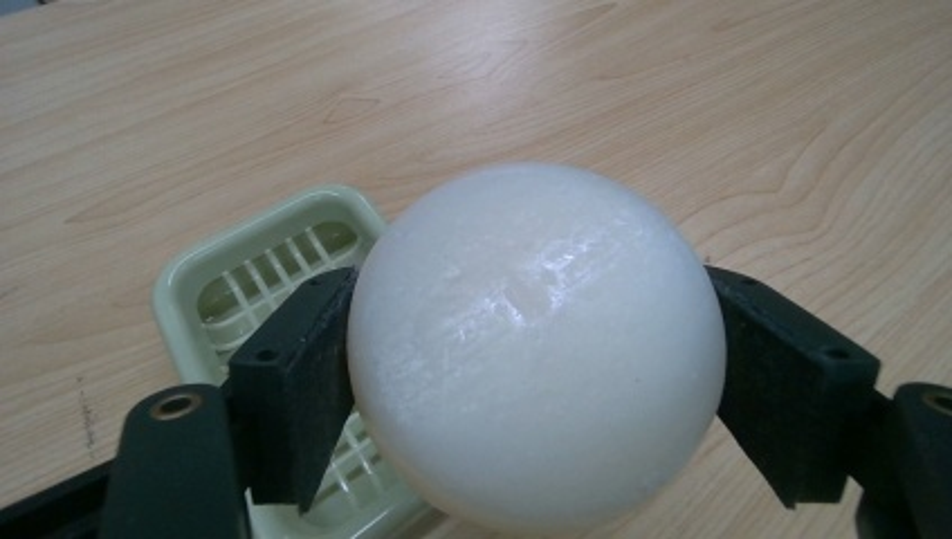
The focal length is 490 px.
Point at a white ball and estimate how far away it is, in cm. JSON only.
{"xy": [537, 331], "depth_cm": 7.0}
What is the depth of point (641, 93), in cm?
27.1
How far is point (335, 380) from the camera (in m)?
0.080
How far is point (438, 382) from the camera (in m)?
0.070
